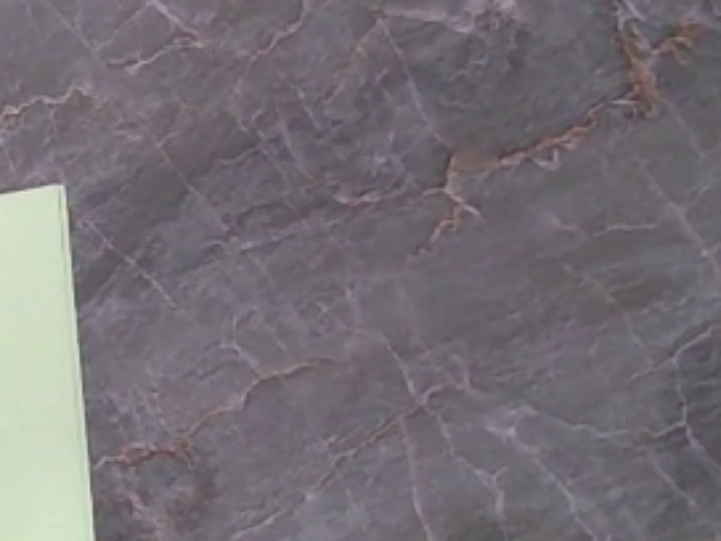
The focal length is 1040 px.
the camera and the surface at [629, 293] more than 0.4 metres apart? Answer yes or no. no
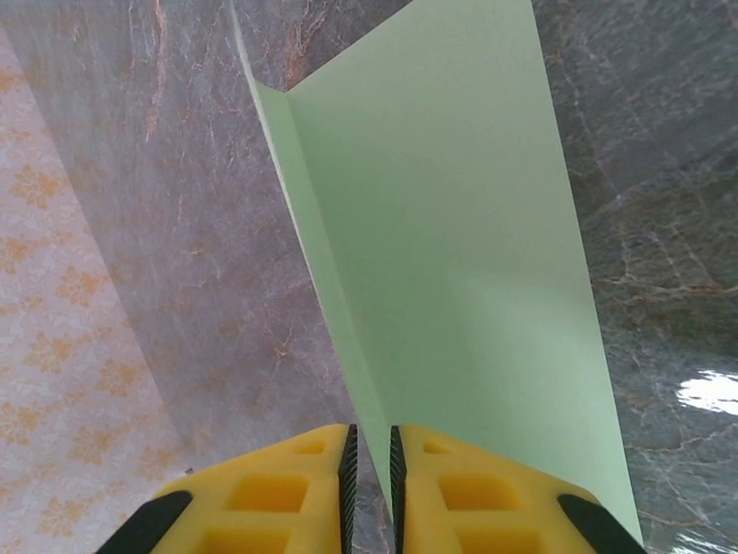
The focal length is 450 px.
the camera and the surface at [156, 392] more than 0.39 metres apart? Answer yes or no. yes
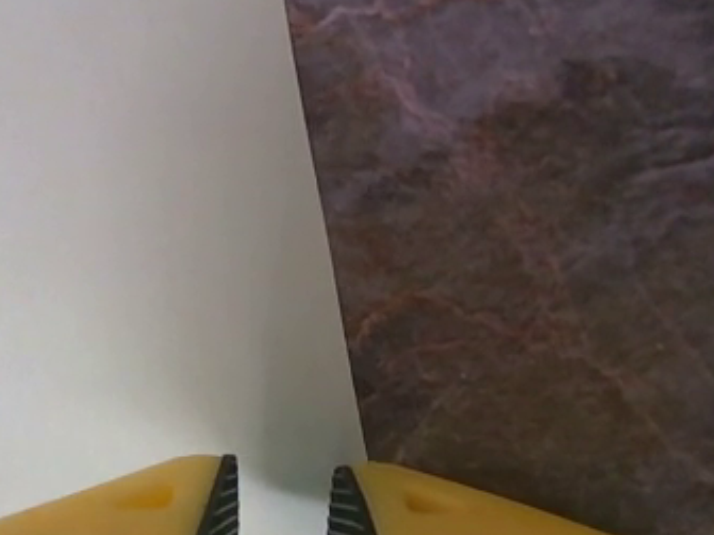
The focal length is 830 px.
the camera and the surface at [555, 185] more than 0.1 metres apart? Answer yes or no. no
